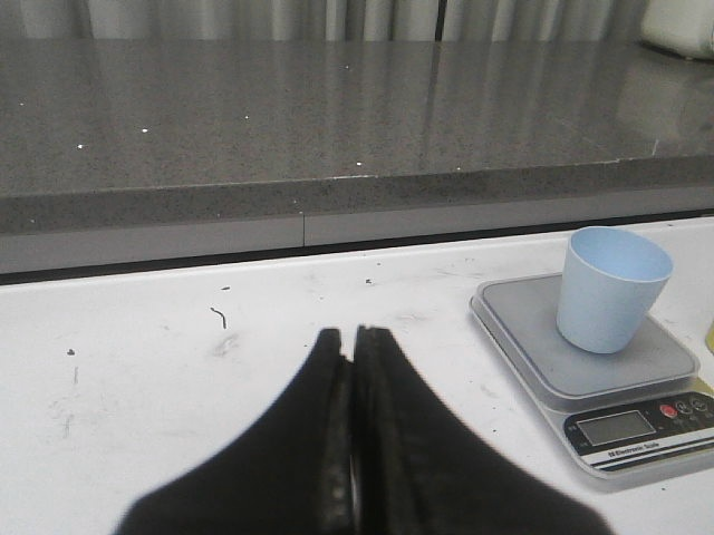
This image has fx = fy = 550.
**How much does the cup @ <600, 314> measure along its longest side in m? A rough figure will do. Just the number.**
0.10

